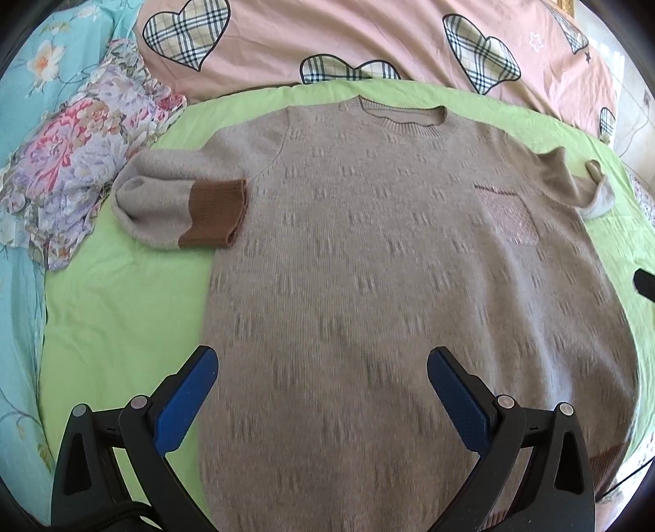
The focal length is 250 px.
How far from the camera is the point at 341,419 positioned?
149mm

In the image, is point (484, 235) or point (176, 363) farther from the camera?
point (484, 235)

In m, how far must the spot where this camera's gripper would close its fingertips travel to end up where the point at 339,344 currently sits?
0.053

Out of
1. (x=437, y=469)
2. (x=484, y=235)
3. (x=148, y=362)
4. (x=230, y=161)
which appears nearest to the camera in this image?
(x=437, y=469)

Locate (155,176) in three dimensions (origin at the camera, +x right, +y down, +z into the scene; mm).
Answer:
(-222, -130, 264)

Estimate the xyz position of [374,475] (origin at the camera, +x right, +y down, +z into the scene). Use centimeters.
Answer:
(3.4, 13.2, 12.4)

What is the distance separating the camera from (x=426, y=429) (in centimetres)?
13.8

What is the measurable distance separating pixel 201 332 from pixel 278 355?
0.071m

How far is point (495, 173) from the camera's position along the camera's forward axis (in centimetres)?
27.9

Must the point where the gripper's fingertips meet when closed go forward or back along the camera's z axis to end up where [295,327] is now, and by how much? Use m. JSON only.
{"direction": "forward", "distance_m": 0.059}

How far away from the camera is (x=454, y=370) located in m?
0.082

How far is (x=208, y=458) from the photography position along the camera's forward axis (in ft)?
0.435

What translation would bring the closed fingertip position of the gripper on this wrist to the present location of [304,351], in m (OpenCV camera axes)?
(-0.013, 0.022, 0.048)

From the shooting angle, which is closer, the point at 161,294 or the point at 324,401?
the point at 324,401

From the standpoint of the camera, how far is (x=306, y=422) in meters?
0.150

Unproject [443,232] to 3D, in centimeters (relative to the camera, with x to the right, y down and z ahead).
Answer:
(12.1, -4.2, 23.2)

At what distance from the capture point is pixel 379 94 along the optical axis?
37.4cm

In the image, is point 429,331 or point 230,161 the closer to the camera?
point 429,331

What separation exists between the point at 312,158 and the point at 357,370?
0.814ft

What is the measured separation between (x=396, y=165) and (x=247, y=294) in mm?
230

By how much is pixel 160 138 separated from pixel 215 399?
19.00 inches

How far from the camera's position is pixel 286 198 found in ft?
0.859

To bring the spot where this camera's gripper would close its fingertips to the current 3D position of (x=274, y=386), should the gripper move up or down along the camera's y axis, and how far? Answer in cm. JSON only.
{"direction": "down", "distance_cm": 4.5}

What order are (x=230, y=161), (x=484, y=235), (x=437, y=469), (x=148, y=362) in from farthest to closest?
(x=230, y=161) > (x=484, y=235) > (x=148, y=362) > (x=437, y=469)

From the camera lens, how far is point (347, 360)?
6.81 inches

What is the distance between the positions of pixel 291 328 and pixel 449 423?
138 mm

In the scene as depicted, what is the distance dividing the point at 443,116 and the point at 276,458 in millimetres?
499
